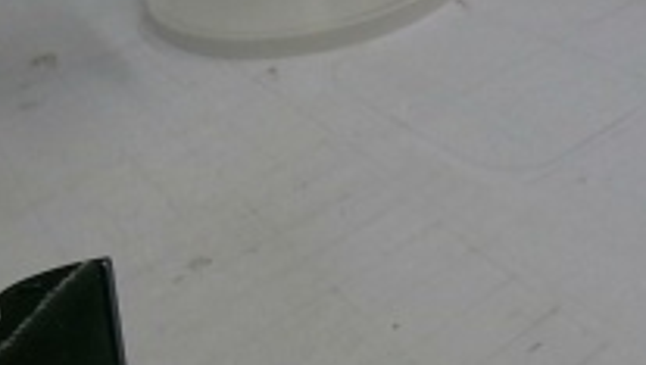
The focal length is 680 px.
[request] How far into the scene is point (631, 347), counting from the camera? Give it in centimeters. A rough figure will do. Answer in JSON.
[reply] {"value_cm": 19}
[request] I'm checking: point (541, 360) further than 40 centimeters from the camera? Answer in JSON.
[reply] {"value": false}
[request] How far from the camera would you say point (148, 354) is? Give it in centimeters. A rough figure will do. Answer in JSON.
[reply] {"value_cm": 22}
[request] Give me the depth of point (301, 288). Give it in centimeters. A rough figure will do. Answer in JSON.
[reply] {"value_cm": 23}
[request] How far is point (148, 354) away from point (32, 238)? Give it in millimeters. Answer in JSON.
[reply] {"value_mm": 93}
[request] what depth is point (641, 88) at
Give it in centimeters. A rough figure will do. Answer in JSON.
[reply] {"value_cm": 29}
